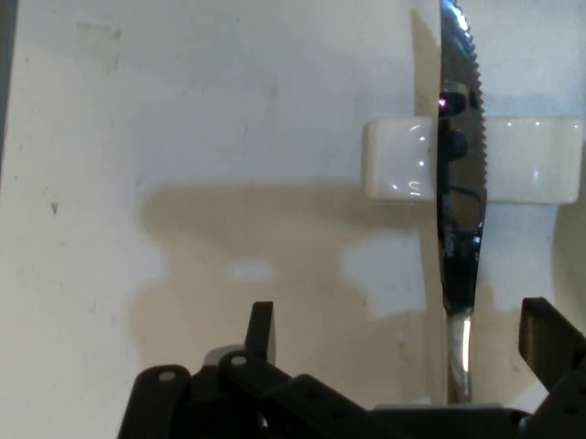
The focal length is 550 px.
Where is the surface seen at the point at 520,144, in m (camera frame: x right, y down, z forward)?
(0.082, -0.027, 0.202)

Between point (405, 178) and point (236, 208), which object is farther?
point (236, 208)

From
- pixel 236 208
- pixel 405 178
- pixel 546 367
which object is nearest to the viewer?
pixel 546 367

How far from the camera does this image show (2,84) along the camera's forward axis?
0.778 feet

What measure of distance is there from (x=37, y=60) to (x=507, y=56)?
190 mm

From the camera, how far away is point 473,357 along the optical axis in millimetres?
226

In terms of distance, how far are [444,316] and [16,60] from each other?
20.7cm

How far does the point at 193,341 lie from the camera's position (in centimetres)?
23.8

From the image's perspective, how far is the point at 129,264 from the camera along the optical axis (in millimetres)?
238

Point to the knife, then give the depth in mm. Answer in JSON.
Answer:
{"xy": [460, 220], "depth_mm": 205}

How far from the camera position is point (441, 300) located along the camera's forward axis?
225 mm

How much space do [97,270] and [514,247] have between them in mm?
173

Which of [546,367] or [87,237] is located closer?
[546,367]

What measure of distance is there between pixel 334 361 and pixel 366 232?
5.6cm

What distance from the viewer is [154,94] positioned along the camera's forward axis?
23.0cm

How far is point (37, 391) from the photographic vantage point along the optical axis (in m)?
0.249

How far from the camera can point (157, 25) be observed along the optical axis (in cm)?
22.7

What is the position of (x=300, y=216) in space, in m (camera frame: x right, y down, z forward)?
(0.003, -0.001, 0.228)
